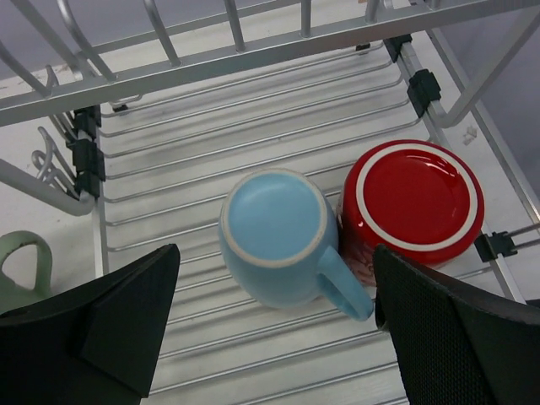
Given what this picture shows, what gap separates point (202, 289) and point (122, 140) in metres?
0.20

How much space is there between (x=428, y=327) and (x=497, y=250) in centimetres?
18.5

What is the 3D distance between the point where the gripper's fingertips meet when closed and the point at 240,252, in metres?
0.03

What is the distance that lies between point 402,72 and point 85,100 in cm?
26.8

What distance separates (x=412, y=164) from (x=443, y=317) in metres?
0.14

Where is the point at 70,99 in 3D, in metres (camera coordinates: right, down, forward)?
(-0.090, -0.047, 0.143)

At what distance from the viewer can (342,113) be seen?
371 mm

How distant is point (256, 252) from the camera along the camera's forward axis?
172 millimetres

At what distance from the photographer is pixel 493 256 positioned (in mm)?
239

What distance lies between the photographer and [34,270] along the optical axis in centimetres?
33.4

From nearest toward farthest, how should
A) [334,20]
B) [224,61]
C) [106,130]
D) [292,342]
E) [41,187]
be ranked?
[224,61], [41,187], [292,342], [106,130], [334,20]

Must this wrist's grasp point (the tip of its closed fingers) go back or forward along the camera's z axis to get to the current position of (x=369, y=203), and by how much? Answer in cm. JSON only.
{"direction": "forward", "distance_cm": 4.6}

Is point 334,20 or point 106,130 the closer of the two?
point 106,130

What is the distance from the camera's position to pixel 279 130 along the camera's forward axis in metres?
0.37

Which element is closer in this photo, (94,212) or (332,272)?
(332,272)

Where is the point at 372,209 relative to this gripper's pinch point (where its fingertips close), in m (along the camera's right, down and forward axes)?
(0.058, -0.017, 0.045)

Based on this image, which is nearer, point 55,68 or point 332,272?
point 332,272

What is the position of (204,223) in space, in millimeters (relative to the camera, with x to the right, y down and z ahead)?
(-73, 16, 339)

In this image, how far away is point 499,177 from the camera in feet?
1.09

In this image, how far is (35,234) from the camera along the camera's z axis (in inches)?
10.21

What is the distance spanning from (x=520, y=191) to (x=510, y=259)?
0.09 m

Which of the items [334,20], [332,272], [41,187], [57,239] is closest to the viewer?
[332,272]

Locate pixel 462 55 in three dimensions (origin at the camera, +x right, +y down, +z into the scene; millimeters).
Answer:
(237, -194, 417)

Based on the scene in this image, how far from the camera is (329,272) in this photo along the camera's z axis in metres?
0.18

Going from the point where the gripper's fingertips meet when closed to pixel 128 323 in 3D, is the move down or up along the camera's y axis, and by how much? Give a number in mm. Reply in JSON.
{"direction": "down", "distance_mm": 17}

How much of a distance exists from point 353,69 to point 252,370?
34.1cm

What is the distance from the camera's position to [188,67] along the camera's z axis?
14.2 centimetres
